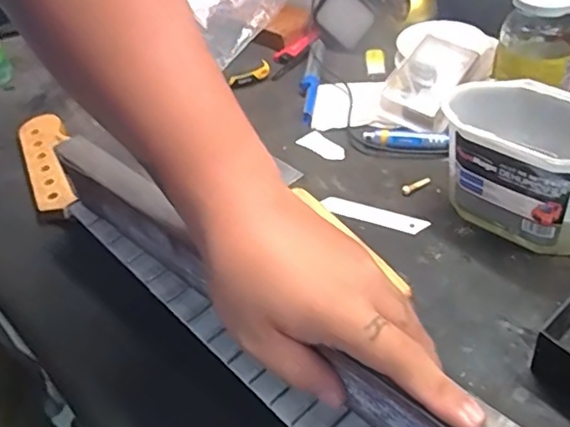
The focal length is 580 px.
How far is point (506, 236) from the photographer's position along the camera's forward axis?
46.8 centimetres

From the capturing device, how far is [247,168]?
34.0 centimetres

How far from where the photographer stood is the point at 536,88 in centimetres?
45.4

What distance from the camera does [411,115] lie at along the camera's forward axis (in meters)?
0.606

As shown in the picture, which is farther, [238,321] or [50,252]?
[50,252]

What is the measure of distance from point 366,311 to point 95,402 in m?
0.228

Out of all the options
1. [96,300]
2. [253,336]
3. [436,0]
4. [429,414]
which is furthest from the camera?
[436,0]

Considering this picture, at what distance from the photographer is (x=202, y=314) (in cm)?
42.0

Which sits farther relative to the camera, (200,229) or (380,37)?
(380,37)

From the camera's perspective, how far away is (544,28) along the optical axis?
0.508m

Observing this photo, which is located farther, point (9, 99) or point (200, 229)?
point (9, 99)

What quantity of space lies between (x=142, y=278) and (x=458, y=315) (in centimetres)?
24.4

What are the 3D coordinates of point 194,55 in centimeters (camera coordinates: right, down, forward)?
(-5.2, -9.3, 35.7)

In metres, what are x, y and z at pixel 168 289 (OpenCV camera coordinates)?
(-0.087, 0.058, 0.448)

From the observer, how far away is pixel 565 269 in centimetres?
44.2

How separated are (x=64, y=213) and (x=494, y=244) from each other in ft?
1.261

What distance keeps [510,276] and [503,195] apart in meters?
0.066

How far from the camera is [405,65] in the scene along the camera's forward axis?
0.672m

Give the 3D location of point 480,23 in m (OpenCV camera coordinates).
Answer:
(0.245, -0.238, 0.711)

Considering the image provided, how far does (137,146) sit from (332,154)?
0.937ft

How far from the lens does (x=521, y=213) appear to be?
43.6 cm

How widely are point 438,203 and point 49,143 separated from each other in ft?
1.379

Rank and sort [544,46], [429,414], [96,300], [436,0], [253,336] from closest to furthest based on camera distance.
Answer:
1. [429,414]
2. [253,336]
3. [96,300]
4. [544,46]
5. [436,0]
